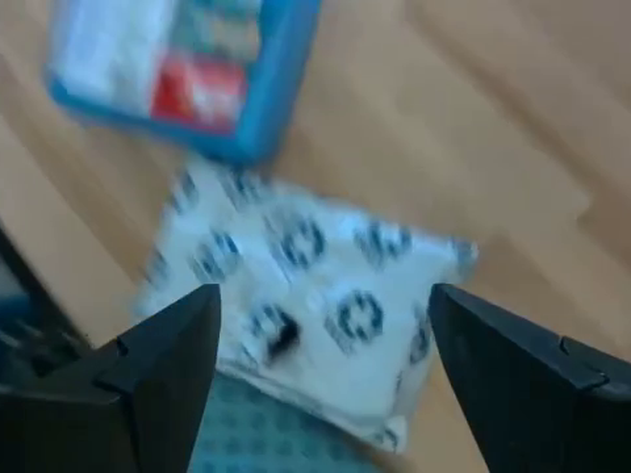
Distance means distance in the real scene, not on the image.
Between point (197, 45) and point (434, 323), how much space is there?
20.9cm

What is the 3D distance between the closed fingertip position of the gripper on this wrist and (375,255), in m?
0.127

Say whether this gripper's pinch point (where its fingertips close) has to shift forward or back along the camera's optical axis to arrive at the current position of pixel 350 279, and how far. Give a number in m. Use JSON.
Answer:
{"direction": "forward", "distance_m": 0.123}

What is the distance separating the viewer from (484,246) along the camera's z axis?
0.825 ft

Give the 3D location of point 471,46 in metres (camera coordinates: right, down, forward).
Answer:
(0.088, -0.108, 0.247)

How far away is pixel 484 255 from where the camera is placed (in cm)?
25.2

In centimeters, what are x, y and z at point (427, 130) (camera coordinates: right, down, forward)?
(6.6, -6.2, 25.5)

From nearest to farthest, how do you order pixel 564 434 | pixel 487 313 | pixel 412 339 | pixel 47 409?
pixel 47 409
pixel 564 434
pixel 487 313
pixel 412 339

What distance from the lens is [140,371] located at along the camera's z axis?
62 mm

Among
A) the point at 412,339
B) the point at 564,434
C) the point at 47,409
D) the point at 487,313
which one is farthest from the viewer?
the point at 412,339

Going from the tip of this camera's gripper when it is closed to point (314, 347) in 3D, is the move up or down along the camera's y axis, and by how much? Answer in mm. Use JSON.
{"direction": "down", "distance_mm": 41}

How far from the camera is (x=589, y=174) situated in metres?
0.236

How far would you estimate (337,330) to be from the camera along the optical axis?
0.761ft

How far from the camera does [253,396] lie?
0.802 feet

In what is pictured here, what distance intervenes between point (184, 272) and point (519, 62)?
0.224 m

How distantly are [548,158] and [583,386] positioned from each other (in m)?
0.210

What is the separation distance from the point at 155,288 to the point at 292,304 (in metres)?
0.086

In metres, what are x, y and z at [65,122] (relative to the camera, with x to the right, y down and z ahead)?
(-0.193, -0.088, 0.321)

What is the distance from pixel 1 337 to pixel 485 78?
0.402 meters

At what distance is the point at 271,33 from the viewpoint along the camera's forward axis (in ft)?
0.757

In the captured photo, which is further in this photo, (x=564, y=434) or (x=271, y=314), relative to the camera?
(x=271, y=314)

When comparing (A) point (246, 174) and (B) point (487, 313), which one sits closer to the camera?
(B) point (487, 313)

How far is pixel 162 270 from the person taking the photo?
254 millimetres

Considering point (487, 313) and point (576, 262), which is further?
point (576, 262)

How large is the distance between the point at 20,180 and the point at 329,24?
0.890ft

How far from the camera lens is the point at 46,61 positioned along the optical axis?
1.061 ft

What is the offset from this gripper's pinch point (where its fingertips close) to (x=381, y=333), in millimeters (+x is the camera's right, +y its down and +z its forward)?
(29, 32, 120)
